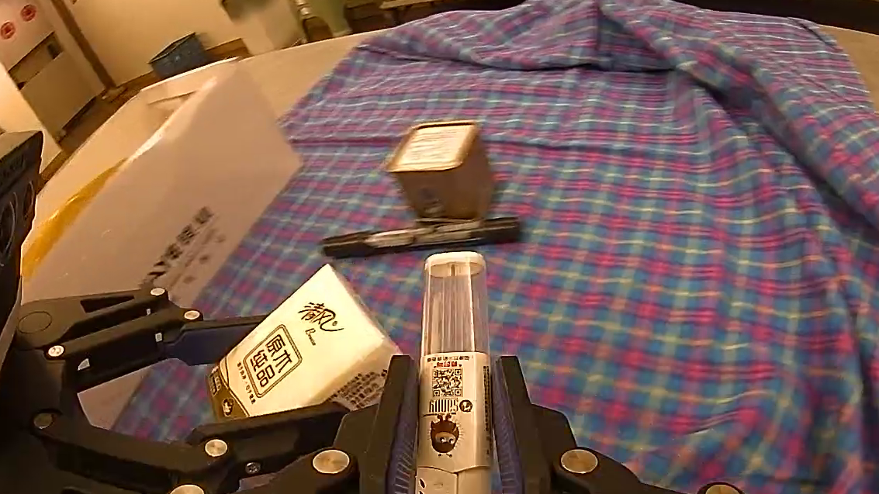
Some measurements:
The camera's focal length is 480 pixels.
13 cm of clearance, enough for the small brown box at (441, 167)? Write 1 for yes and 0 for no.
1

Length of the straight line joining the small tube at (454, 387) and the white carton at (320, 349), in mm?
64

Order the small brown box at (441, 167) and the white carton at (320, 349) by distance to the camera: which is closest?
white carton

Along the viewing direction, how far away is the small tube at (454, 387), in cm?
11.6

